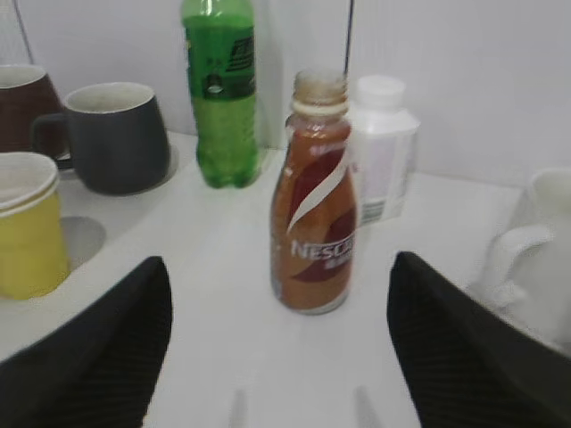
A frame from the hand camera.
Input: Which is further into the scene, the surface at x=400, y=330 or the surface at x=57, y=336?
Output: the surface at x=400, y=330
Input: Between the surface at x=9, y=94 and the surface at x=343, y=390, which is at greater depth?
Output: the surface at x=9, y=94
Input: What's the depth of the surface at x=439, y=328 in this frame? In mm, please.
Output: approximately 89 mm
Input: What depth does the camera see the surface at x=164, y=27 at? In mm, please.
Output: approximately 527 mm
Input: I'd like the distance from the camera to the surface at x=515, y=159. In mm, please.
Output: approximately 467 mm
